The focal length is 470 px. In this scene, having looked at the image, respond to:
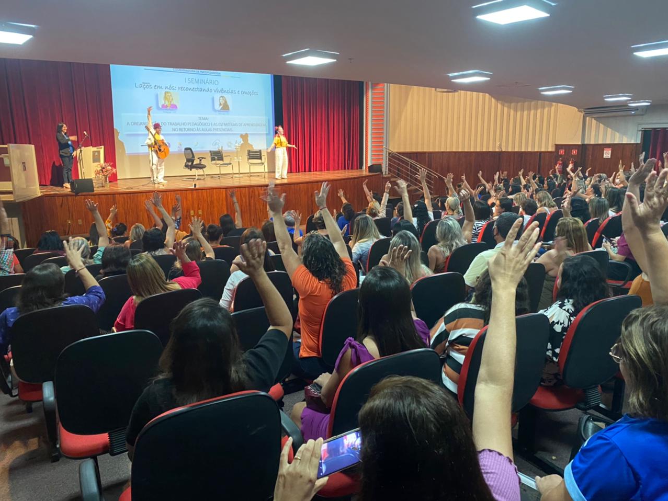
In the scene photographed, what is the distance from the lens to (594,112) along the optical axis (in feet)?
45.5

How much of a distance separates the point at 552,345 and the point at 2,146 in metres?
9.83

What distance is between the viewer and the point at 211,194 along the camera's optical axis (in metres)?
9.68

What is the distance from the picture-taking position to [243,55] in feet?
19.4

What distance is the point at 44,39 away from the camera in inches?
189

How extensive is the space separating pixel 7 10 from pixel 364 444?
4.43 metres

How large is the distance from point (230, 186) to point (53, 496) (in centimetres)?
803

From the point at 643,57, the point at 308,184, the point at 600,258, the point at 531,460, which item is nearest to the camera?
the point at 531,460

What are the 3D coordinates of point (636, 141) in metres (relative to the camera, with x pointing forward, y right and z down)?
(14.21, 9.11, -3.28)

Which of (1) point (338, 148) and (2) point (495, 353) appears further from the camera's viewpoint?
(1) point (338, 148)

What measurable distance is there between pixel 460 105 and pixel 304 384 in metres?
15.6

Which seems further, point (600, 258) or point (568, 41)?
point (568, 41)

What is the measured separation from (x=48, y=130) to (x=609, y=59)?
36.8 ft

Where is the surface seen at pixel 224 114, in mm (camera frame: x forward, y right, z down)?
(13017, -3010, -3752)

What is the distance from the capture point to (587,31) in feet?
14.6

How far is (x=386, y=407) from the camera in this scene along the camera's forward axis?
803 millimetres

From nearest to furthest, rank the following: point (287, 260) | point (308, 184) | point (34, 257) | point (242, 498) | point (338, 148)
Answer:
point (242, 498), point (287, 260), point (34, 257), point (308, 184), point (338, 148)

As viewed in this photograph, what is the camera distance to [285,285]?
11.0 ft

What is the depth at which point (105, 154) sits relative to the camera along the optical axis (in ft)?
38.5

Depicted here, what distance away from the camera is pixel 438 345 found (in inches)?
91.2

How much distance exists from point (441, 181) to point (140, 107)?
969 cm

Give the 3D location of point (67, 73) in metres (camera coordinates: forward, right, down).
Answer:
(11.03, -6.21, -4.12)
